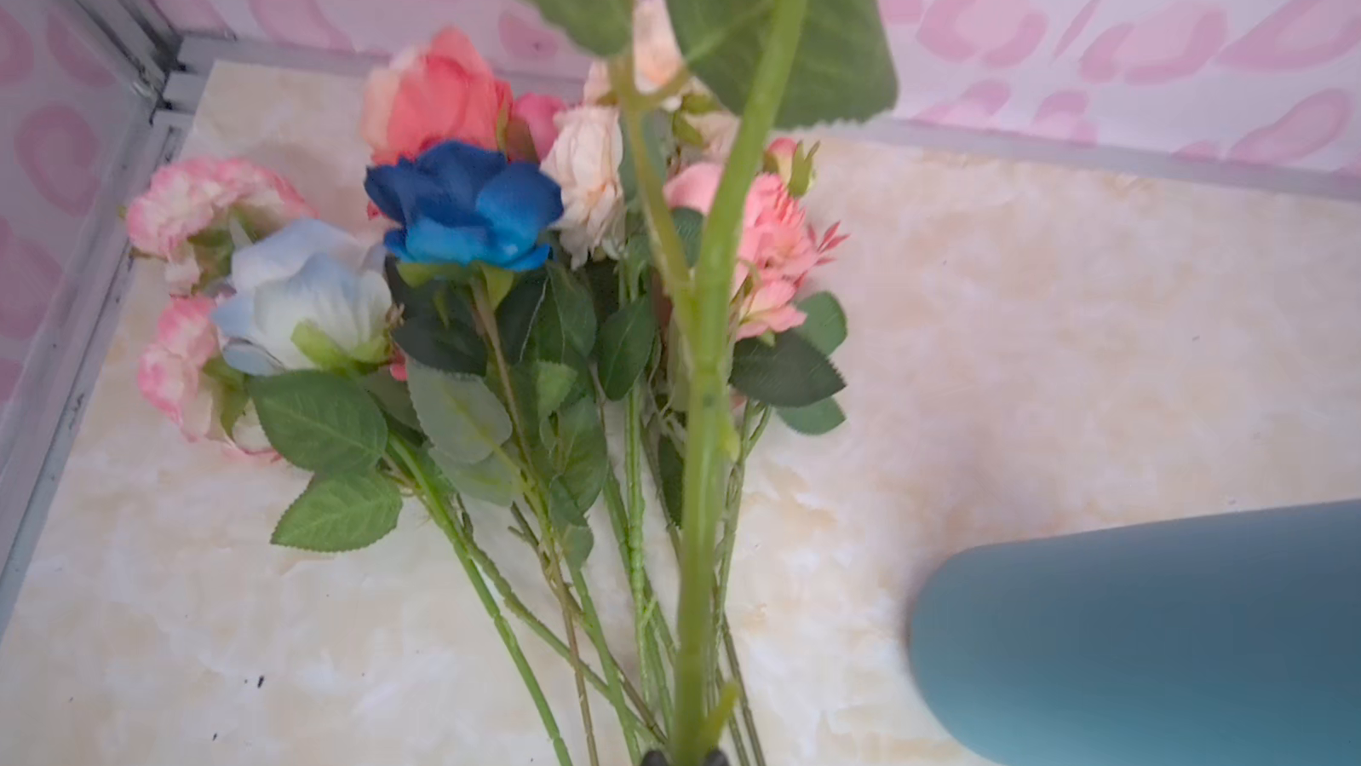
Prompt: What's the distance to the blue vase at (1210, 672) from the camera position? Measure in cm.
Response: It's 14.4 centimeters away.

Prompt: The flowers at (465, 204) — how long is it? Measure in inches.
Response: Around 3.0 inches, longest side.

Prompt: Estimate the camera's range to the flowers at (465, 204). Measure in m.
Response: Looks like 0.223 meters.

